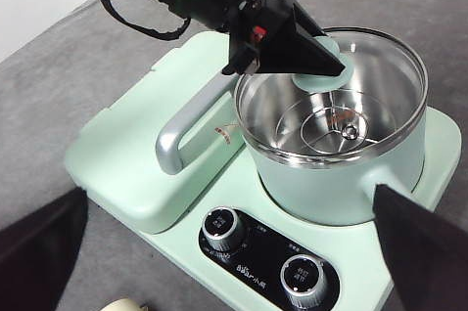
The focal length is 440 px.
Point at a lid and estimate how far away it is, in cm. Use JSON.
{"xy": [350, 122], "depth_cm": 38.4}
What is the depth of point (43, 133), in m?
0.662
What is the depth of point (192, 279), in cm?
43.0
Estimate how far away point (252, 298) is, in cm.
34.5
